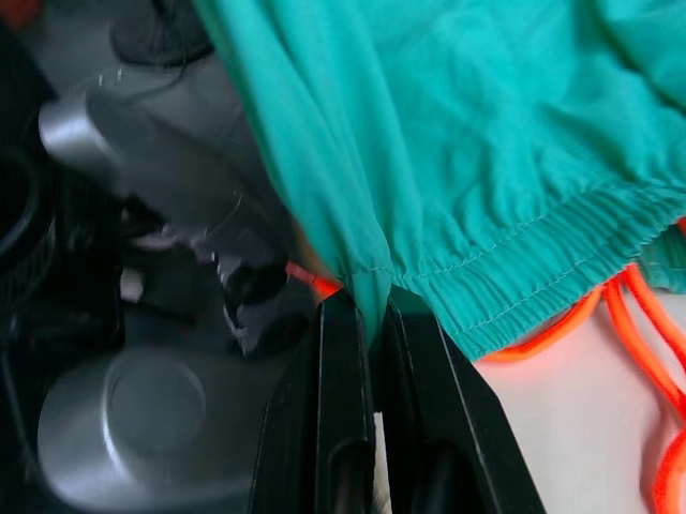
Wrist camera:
**Question:** At what distance from the camera does the point at x=456, y=123 appear?
[a] 248mm [b] 477mm [c] 129mm
**Answer:** [c] 129mm

**Question:** At what distance from the camera does the point at x=564, y=235 appear?
[a] 27mm [b] 58mm [c] 123mm [d] 265mm
**Answer:** [c] 123mm

**Question:** At what distance from the camera does the point at x=419, y=263 appear?
[a] 57mm [b] 117mm
**Answer:** [b] 117mm

